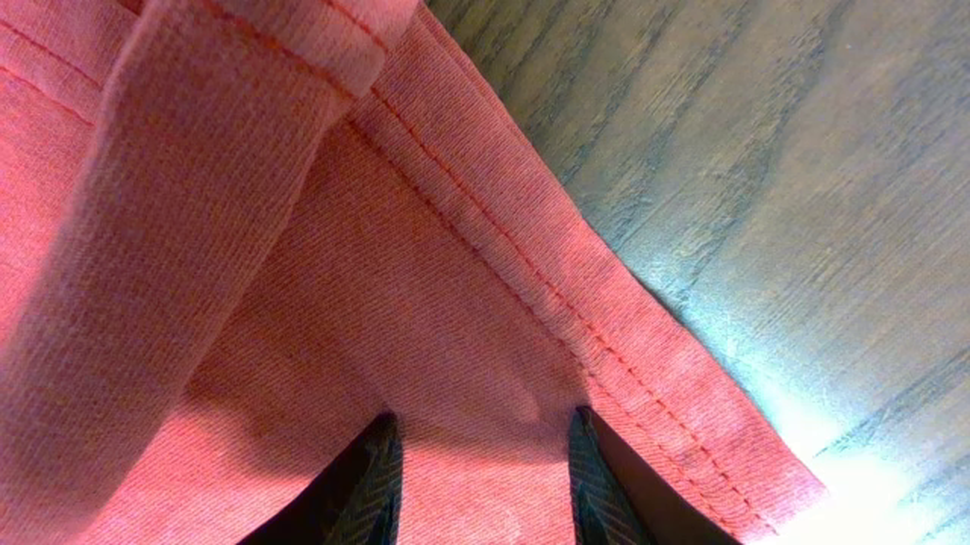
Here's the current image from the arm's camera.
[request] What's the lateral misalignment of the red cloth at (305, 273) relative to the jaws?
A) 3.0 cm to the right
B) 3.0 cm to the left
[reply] B
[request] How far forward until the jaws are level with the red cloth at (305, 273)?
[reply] 0.6 cm
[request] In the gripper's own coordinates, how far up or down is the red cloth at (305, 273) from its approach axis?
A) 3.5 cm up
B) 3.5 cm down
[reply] A
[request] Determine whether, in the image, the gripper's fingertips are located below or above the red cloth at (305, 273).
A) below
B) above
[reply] A
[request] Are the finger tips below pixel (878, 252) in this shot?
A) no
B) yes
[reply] B
